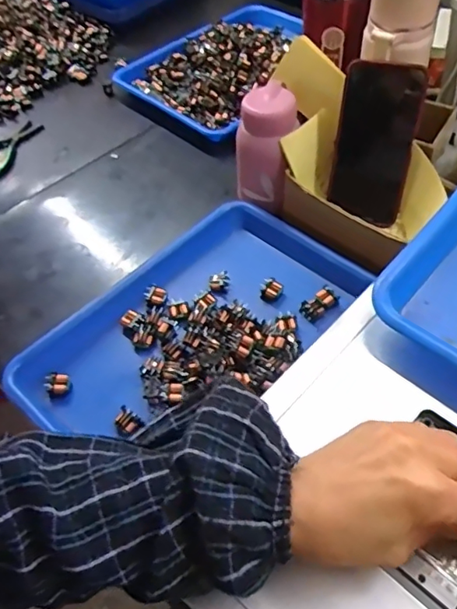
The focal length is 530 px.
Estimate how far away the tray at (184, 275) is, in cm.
53.1
